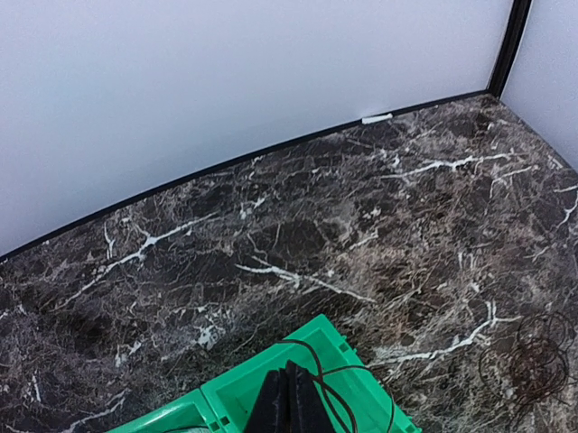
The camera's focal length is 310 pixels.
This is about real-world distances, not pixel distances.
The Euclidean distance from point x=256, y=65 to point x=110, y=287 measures 365 mm.
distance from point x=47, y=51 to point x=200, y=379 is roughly 422 mm
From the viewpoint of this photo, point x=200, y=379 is 293 mm away.
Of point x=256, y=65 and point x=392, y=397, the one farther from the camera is point x=256, y=65.
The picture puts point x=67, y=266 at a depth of 391 mm.
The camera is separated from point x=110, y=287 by 367 mm.
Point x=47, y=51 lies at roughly 261 mm from the camera.
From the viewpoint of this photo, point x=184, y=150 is 462 mm away.
